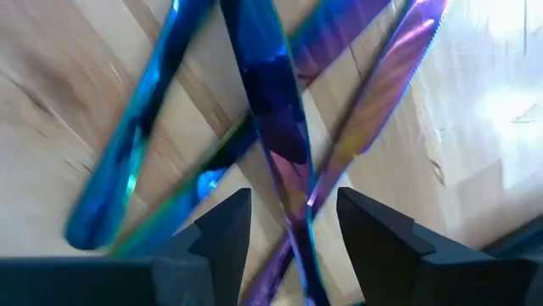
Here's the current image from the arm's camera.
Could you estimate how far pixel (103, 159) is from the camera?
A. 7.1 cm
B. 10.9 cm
B
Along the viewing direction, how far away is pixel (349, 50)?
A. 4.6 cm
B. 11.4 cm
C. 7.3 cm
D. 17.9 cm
B
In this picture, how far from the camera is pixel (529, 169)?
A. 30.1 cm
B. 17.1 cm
B
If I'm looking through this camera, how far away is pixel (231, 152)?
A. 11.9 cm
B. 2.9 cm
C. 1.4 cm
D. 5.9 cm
A
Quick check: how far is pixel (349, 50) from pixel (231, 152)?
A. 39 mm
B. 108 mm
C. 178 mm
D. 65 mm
D
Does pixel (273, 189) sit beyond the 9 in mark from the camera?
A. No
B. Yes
A
